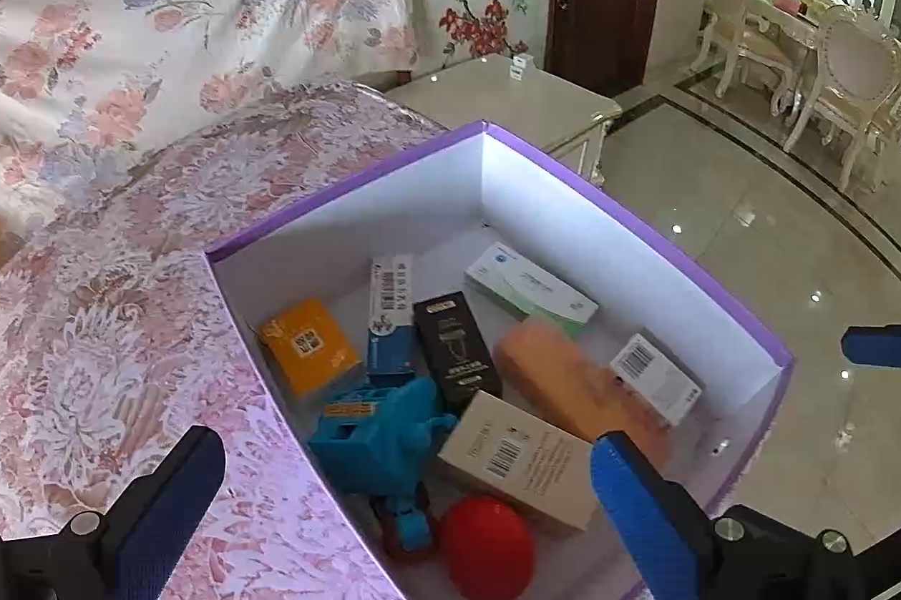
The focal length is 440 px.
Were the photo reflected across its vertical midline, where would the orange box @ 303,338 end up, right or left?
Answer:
right
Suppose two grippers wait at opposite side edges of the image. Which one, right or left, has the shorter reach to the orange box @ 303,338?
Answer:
left
